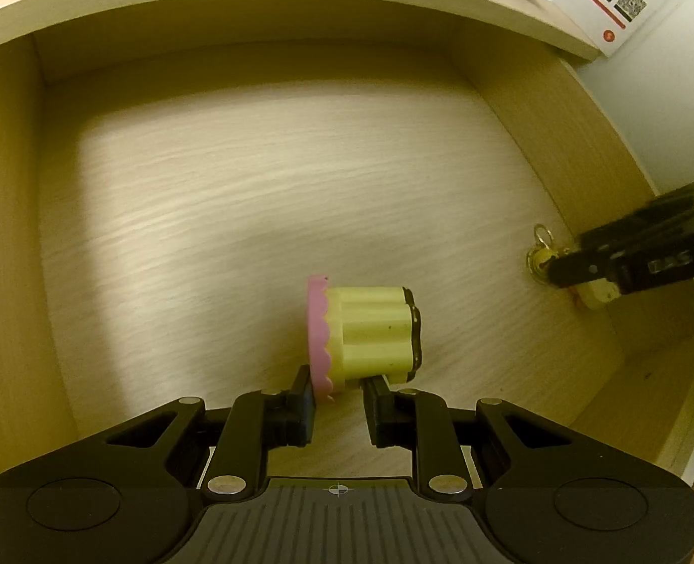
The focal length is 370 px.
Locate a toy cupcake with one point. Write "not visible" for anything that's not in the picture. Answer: (x=366, y=337)
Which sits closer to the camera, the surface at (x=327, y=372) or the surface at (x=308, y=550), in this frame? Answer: surface at (x=308, y=550)
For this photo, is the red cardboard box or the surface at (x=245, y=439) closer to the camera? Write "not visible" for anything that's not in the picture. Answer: not visible
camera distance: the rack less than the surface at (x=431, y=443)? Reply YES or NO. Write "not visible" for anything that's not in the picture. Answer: not visible
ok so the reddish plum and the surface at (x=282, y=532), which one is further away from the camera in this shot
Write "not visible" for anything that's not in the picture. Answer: not visible
